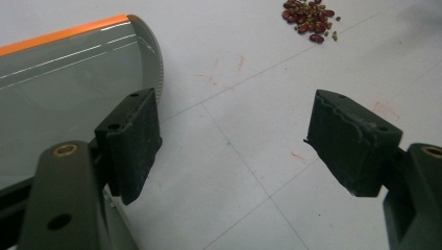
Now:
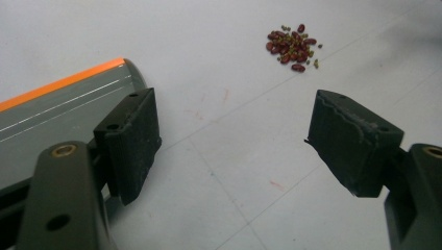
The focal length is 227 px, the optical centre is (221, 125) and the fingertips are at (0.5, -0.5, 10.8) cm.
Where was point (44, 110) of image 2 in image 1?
[38, 64]
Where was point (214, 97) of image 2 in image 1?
[228, 63]
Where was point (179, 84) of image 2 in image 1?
[190, 47]
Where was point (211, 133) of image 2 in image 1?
[226, 100]
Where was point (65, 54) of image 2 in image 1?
[58, 6]
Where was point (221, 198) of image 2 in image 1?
[239, 169]
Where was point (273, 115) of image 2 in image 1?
[292, 84]
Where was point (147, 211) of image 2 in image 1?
[156, 181]
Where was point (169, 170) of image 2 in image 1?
[180, 137]
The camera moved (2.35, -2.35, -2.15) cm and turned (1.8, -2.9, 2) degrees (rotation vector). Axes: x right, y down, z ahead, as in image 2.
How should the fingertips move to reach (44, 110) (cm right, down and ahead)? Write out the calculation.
Same point in image 1: (38, 64)
Lens distortion: small
Without the rotation = (38, 64) rotated by (-1.8, 2.9, -2) degrees = (56, 80)
Shift in y = 80 − 110 = -30 px
Pixels from centre = 80 − 125 = -45 px
Depth = (focal length × move down − pixels from centre × move ahead) ÷ shift = (227 × (-2.35) − (-45) × (-2.15)) ÷ (-30) = (-533.45 − 96.75) ÷ (-30) = -630.2 ÷ (-30) = 21.0 cm
Right of the camera ≈ -16.6 cm
Down from the camera ≈ -1.3 cm
Offset = (right, down, depth) − fingertips = (-16.6, -1.3, 21.0) − (0.5, -0.5, 10.8) = (-17.1, -0.8, 10.2) cm
Is that point where the fingertips would close? no
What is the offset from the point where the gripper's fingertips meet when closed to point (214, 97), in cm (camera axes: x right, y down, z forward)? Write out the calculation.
Same point in image 1: (228, 63)
Lens distortion: small
Without the rotation = (228, 63) rotated by (-1.8, 2.9, -2) degrees = (237, 70)
Shift in y = 70 − 97 = -27 px
Pixels from centre = 70 − 125 = -55 px
Depth = (focal length × move down − pixels from centre × move ahead) ÷ shift = (227 × (-2.35) − (-55) × (-2.15)) ÷ (-27) = (-533.45 − 118.25) ÷ (-27) = -651.7 ÷ (-27) = 24.1 cm
Right of the camera = (x − centre x) × depth ÷ focal length = (214 − 221) × 24.1 ÷ 227 = -0.7 cm
Down from the camera = (y − centre y) × depth ÷ focal length = (97 − 125) × 24.1 ÷ 227 = -3.0 cm
Offset = (right, down, depth) − fingertips = (-0.7, -3.0, 24.1) − (0.5, -0.5, 10.8) = (-1.2, -2.5, 13.3) cm
Is that point where the fingertips would close? no
